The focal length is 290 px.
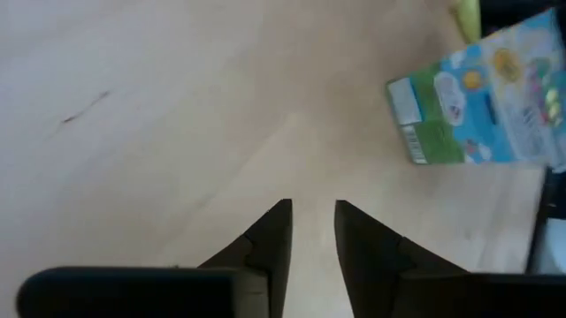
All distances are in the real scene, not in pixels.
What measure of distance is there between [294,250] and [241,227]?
3.6cm

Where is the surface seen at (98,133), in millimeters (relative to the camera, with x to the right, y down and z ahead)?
(-81, -12, 122)

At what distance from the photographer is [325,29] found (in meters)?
0.205

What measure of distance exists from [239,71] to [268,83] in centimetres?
1.9

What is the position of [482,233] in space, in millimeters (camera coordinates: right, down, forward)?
(200, 73, 289)

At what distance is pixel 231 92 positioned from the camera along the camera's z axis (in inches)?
6.24

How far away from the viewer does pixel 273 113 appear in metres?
0.172

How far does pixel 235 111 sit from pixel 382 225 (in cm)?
10.5

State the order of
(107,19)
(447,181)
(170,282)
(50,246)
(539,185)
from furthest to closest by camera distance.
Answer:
(539,185) → (447,181) → (107,19) → (50,246) → (170,282)

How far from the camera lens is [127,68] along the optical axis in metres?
0.132

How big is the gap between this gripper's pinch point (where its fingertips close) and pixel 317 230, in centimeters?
7.2

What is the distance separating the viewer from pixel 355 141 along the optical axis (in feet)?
0.676

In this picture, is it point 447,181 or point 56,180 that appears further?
point 447,181

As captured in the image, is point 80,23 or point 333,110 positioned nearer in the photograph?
point 80,23

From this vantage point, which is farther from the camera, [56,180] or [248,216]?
[248,216]

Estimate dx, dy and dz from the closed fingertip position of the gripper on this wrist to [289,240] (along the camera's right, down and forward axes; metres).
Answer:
(-0.009, 0.005, -0.022)

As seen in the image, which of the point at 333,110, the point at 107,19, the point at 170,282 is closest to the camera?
the point at 170,282

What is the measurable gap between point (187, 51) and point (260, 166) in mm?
72

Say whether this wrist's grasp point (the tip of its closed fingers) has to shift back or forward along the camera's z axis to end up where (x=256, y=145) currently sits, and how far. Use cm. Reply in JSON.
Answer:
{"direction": "forward", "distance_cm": 5.4}

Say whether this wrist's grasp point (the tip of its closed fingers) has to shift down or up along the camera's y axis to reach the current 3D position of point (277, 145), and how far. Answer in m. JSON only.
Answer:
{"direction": "up", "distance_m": 0.029}

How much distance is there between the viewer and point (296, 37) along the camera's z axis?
7.46 inches

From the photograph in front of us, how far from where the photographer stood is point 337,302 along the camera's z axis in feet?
0.587

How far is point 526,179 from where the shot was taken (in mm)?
371

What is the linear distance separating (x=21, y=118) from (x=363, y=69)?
205 mm

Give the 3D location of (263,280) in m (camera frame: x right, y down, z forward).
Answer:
(-0.004, 0.021, 0.050)

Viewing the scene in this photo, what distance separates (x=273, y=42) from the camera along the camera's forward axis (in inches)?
7.04

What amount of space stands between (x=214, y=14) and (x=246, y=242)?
139mm
